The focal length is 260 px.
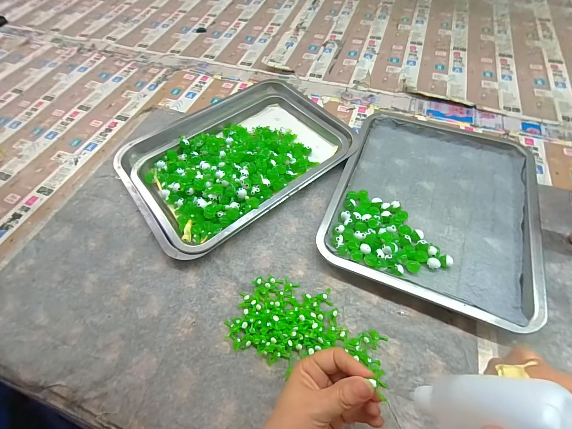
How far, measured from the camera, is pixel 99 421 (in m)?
0.263

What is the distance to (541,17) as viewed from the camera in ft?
2.100

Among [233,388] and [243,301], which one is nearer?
[233,388]

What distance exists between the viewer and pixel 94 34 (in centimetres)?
67.7

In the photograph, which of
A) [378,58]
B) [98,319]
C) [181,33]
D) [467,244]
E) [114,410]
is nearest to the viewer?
[114,410]

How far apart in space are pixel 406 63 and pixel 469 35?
0.202 m

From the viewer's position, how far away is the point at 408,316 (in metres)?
0.304

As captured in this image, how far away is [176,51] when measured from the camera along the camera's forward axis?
63.3cm

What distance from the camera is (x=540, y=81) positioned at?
1.721ft

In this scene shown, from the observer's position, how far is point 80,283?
336 mm

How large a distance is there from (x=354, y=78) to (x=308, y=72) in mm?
101

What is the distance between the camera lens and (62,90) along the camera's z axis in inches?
21.99

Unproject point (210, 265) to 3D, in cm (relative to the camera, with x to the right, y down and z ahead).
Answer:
(-10.0, 6.8, 34.5)

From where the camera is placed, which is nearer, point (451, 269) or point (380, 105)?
point (451, 269)

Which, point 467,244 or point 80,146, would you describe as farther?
point 80,146

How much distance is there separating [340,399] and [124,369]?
23.5cm

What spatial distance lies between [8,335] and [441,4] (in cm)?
110.0

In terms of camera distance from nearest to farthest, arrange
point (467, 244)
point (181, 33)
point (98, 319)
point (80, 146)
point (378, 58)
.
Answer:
point (98, 319) < point (467, 244) < point (80, 146) < point (378, 58) < point (181, 33)

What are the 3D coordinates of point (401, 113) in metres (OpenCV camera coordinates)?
(0.219, -0.191, 0.489)

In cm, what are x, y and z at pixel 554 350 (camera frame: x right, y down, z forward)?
(29.3, 14.8, 28.2)

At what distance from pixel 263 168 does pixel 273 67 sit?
306 mm

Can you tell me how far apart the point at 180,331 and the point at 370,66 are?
0.617 m

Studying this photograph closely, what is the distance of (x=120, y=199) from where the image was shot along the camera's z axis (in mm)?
406
